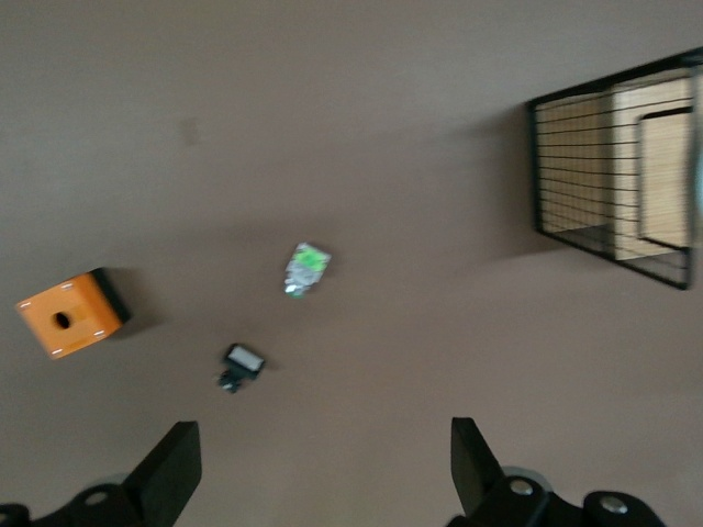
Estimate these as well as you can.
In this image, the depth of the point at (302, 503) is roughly twenty-five inches.
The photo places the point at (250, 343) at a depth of twenty-two inches.
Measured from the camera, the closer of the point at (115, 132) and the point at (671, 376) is the point at (115, 132).
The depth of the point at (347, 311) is twenty-two inches.
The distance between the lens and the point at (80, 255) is twenty-one inches.
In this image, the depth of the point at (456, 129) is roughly twenty inches.
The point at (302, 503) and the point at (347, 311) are twelve inches apart.
